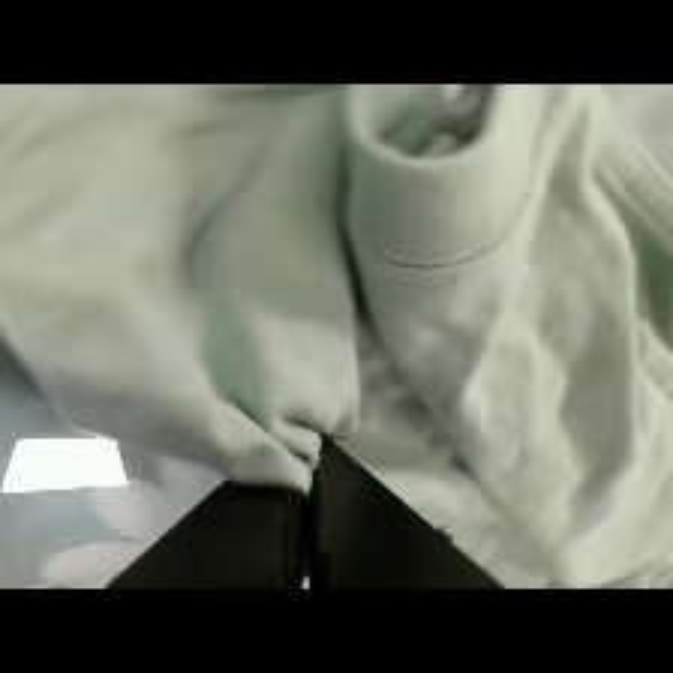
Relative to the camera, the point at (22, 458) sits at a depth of 151 mm.
